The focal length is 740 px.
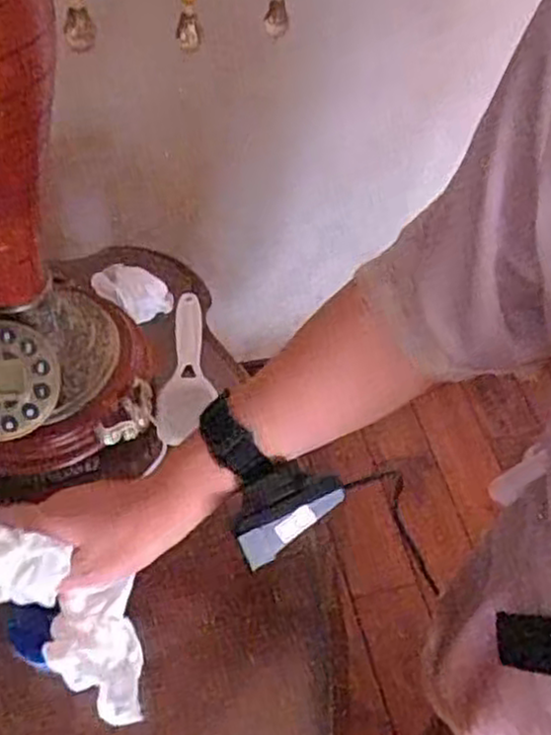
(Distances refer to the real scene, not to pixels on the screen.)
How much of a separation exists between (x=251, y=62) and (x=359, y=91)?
21.0 cm

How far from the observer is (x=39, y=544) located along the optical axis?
45.8 centimetres

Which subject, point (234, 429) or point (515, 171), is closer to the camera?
point (515, 171)

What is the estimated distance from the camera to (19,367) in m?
0.518

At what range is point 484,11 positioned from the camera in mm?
1058

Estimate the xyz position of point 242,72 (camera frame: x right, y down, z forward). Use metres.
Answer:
(-0.042, -0.372, 0.935)

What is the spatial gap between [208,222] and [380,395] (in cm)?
78.7

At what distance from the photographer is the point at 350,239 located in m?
1.327

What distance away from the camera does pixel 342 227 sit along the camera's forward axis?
1301 millimetres

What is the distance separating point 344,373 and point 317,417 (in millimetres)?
32

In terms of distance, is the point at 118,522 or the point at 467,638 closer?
the point at 118,522

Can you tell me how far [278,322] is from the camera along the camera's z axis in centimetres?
141.6

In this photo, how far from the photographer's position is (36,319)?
552 mm

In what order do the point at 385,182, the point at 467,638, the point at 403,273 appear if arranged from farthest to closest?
the point at 385,182, the point at 467,638, the point at 403,273

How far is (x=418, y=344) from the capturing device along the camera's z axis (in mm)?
410

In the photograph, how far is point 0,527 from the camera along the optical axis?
1.521ft

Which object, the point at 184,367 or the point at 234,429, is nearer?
the point at 234,429

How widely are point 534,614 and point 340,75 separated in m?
0.804

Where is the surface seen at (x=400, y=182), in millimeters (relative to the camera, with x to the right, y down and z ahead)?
(215, -319, 1273)

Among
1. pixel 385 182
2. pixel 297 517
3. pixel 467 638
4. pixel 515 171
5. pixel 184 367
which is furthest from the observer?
pixel 385 182

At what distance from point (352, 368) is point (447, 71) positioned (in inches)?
33.17

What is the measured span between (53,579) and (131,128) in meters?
0.650

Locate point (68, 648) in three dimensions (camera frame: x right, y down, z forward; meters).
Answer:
(-0.126, 0.171, 0.453)
